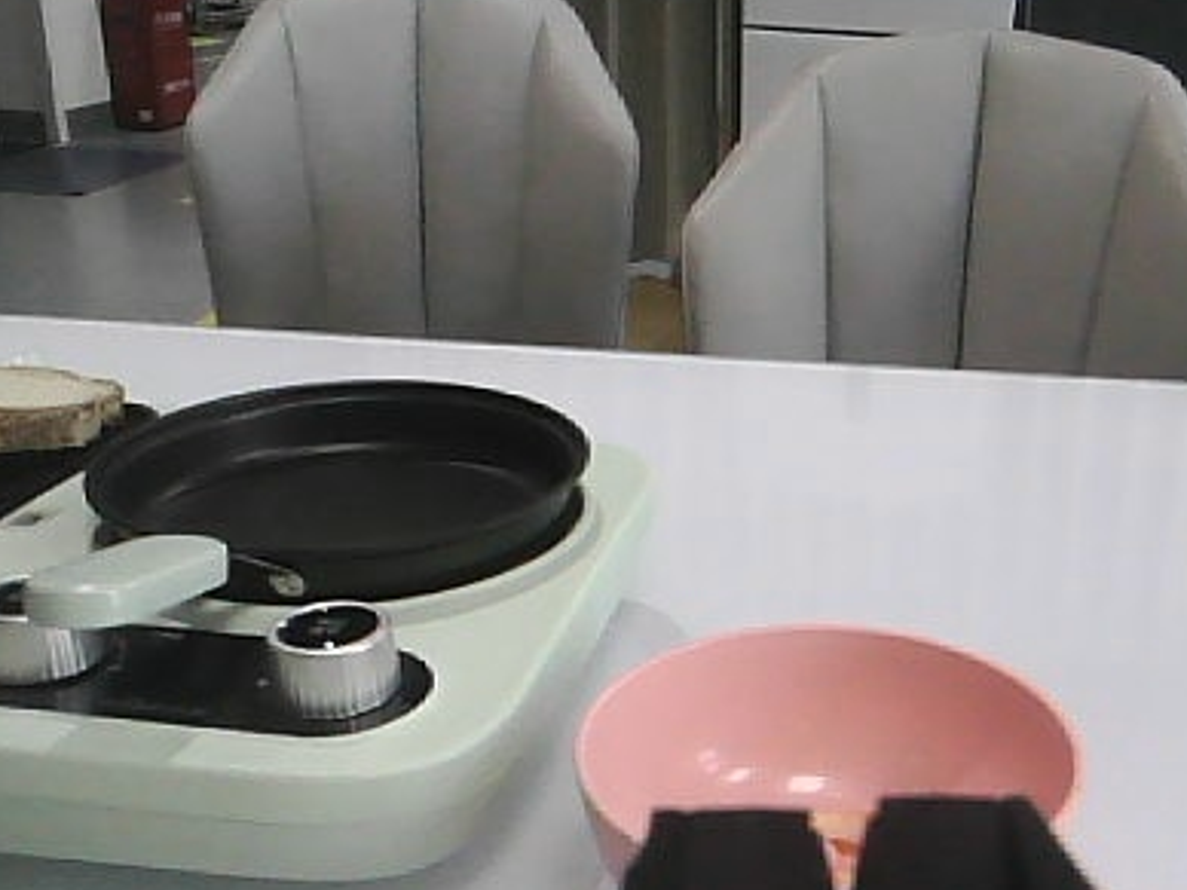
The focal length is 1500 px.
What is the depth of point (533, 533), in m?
0.485
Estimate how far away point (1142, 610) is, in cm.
61.3
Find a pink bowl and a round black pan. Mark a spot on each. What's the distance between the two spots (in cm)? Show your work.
Pink bowl: pixel (821, 723), depth ≈ 43.9 cm
Round black pan: pixel (393, 487), depth ≈ 55.3 cm
Offset in the image plane ≈ 17.1 cm
Depth offset = 55.3 − 43.9 = 11.4 cm
Total distance = √(offset in the image plane² + depth offset²) = √(17.1² + 11.4²) = 20.6 cm
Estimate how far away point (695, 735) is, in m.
0.425
